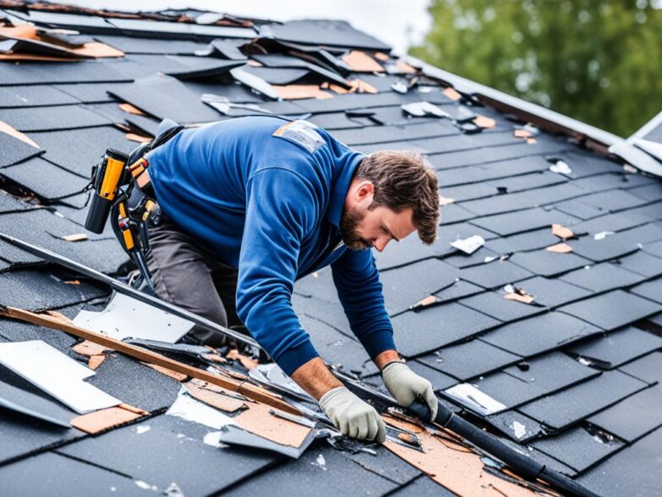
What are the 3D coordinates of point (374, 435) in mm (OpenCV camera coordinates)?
(129, 554, 2386)

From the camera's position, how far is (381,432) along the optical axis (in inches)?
95.0

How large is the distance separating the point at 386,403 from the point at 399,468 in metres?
0.71

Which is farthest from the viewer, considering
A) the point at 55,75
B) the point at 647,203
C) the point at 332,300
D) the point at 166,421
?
the point at 647,203

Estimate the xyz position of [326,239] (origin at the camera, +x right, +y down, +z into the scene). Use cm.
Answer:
(-2, -4, 302)

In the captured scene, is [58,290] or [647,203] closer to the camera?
[58,290]

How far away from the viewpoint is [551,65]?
1119 inches

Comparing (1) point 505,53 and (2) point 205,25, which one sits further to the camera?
(1) point 505,53

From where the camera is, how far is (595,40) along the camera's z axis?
2782 centimetres

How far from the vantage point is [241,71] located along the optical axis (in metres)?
5.41

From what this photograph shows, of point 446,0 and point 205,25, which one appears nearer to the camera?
point 205,25

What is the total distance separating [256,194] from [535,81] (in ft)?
89.9

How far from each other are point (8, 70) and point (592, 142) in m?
4.56

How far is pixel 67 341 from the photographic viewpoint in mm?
2391

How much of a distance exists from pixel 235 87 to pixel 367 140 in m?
0.94

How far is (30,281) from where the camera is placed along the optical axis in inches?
107

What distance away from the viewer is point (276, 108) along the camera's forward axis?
5.09m

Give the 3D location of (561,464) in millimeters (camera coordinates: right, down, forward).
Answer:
(824, 772, 2908)

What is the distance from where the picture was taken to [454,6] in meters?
31.3

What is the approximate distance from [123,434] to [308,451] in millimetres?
499

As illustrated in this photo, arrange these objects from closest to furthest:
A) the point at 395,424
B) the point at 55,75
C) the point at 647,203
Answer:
the point at 395,424
the point at 55,75
the point at 647,203

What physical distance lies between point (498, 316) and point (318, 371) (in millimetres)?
1537

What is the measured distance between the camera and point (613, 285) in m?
4.45
